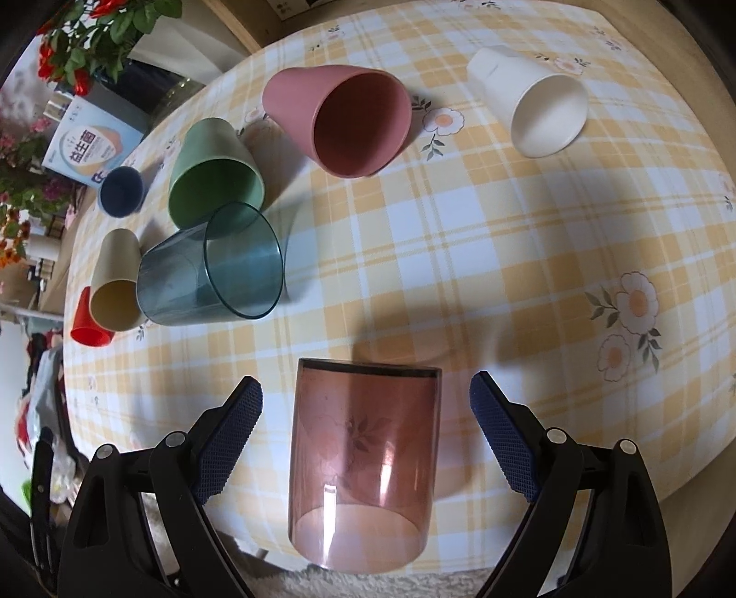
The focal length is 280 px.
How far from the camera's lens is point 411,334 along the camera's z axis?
151mm

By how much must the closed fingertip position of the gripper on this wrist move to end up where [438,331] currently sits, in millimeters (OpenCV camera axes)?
(38, -23, 18)

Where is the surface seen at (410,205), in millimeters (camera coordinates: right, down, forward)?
(28, -60, 163)

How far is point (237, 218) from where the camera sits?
0.158m

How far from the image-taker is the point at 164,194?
0.262 metres

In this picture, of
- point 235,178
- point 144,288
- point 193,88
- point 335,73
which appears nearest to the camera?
point 335,73

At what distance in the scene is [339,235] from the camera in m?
0.174

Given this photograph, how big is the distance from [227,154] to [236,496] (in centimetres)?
24.6

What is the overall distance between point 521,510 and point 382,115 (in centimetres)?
26.3

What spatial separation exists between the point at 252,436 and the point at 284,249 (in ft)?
0.435

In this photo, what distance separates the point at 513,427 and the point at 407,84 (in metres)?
0.244

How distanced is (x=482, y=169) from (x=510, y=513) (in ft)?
0.682

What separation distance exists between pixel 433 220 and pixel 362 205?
0.153ft

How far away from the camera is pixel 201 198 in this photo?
0.600ft

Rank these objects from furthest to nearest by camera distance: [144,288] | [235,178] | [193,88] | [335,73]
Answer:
1. [193,88]
2. [235,178]
3. [144,288]
4. [335,73]

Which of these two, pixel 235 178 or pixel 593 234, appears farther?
pixel 235 178

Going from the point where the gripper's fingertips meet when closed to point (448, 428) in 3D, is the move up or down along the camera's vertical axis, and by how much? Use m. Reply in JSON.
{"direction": "down", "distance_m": 0.029}

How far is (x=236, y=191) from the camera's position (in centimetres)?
20.0

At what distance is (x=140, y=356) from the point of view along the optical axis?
0.759ft

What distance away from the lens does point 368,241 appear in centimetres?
16.7

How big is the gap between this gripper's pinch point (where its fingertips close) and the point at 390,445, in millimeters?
42

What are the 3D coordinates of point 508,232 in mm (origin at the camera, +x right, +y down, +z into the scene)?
(82, -42, 142)

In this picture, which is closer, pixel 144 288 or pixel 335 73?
pixel 335 73

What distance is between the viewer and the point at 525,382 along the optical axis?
128 mm

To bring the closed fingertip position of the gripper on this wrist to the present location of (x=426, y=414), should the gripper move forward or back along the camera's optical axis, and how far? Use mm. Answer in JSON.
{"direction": "back", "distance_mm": 33}

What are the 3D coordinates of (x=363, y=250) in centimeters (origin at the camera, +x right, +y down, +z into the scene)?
(0.0, -3.3, 16.8)

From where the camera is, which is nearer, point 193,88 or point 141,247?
point 141,247
